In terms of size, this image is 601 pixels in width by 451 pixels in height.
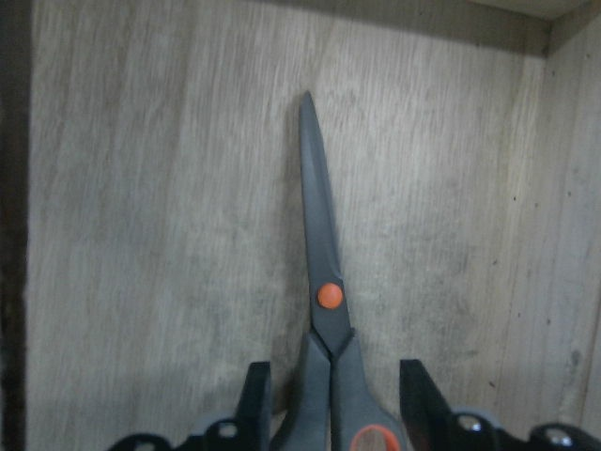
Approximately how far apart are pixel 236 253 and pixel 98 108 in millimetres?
75

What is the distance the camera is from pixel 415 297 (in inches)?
7.49

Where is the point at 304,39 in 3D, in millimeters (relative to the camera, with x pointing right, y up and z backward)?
(1, 74, -173)

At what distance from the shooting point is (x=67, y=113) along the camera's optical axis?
16.1 centimetres

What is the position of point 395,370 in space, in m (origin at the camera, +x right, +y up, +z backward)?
(0.041, -0.063, -0.191)

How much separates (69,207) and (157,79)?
5.8 centimetres

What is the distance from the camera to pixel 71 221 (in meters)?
0.16

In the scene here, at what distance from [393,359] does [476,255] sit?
0.06 m

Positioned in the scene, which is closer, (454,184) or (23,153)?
(23,153)

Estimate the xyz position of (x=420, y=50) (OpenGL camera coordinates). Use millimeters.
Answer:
(49, 73, -181)

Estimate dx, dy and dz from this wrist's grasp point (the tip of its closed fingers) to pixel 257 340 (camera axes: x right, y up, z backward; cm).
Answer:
(-3.0, 1.1, -1.9)

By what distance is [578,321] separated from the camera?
166 millimetres

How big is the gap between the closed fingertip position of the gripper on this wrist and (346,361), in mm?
13

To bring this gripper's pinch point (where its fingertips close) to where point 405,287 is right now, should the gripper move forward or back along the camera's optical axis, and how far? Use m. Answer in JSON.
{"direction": "forward", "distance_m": 0.028}

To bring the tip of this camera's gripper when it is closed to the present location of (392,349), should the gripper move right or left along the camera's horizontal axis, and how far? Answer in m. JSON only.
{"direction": "right", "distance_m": 0.028}

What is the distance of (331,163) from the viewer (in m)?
0.18

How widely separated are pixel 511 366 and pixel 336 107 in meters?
0.14

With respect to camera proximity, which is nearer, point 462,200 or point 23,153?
point 23,153

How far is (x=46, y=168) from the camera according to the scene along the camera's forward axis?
0.529 ft

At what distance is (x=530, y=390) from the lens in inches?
7.27

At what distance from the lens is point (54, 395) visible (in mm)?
168

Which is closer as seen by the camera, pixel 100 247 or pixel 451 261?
pixel 100 247

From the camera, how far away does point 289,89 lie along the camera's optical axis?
0.17 m

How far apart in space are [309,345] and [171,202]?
0.08 m

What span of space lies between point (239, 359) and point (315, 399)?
3.4 centimetres
